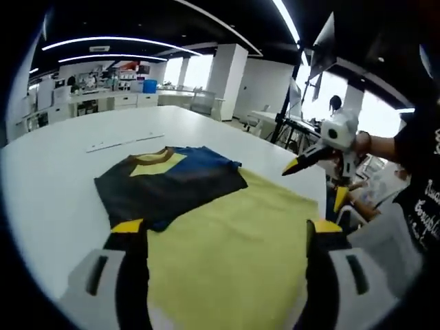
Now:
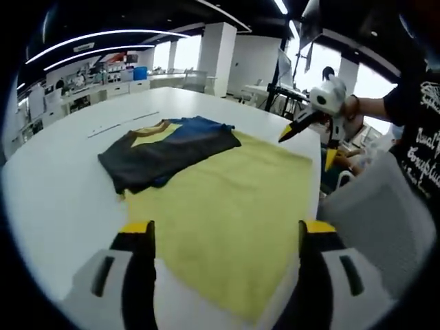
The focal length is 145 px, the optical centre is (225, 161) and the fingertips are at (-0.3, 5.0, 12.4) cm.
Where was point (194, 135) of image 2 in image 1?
[198, 171]
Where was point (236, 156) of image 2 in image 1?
[242, 200]
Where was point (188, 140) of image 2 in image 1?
[192, 177]
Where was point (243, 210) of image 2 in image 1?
[246, 263]
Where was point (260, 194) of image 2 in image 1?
[264, 245]
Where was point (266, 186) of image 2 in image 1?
[271, 236]
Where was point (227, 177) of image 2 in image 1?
[231, 224]
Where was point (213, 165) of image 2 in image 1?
[217, 210]
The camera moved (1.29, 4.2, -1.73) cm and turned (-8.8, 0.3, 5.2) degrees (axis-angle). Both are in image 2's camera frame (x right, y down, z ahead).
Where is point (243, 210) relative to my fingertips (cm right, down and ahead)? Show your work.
In image 1: (246, 263)
Lens distortion: too large to triangulate
Depth by eye ≈ 19.8 cm
Right of the camera ≈ 2.6 cm
Down from the camera ≈ 6.9 cm
Offset = (right, down, depth) - fingertips = (2.6, 6.9, 19.8) - (-0.3, 5.0, 12.4) = (2.9, 1.9, 7.4) cm
Would the fingertips close on that exact spot? no
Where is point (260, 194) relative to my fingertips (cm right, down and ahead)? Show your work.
In image 1: (264, 245)
Lens distortion: too large to triangulate
Depth by eye ≈ 22.7 cm
Right of the camera ≈ 5.7 cm
Down from the camera ≈ 5.4 cm
Offset = (right, down, depth) - fingertips = (5.7, 5.4, 22.7) - (-0.3, 5.0, 12.4) = (6.0, 0.4, 10.3) cm
Would the fingertips close on that exact spot? no
